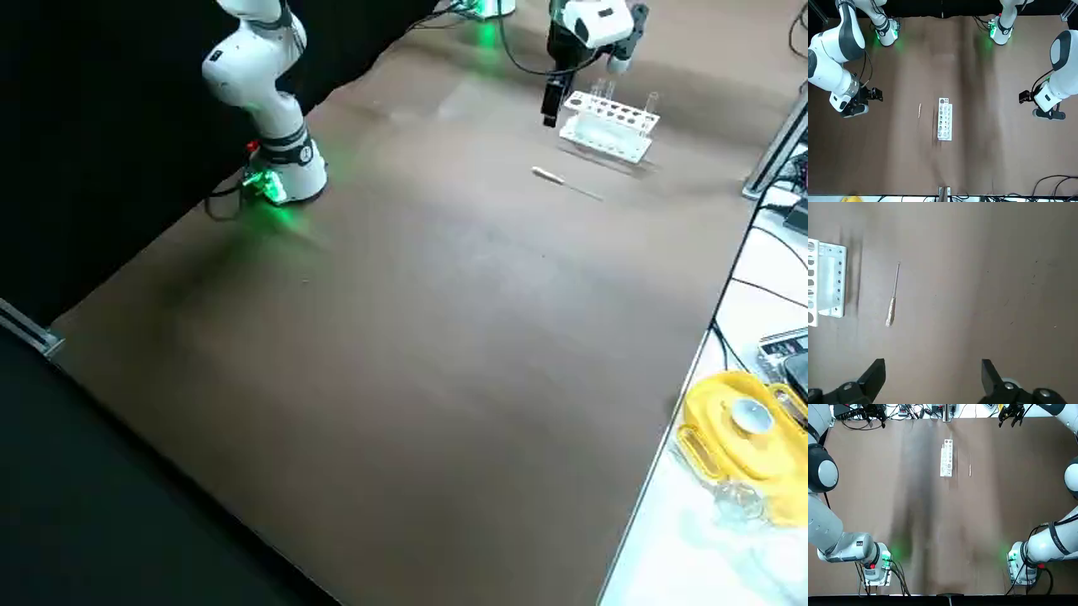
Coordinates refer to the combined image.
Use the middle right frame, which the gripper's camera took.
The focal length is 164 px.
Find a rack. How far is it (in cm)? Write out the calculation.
Pixel: (827, 282)
Edge pixels: (827, 243), (827, 315)
Size in the image = 315 - 243 = 72 px
Actual size ≈ 22.1 cm
Distance from the camera = focal length × actual size / size in the image = 164 × 22.1 / 72 = 50.3 cm
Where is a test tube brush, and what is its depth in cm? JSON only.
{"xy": [891, 302], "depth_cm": 48.8}
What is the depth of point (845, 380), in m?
0.57
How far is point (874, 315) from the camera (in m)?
0.51
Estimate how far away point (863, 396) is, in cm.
8.1
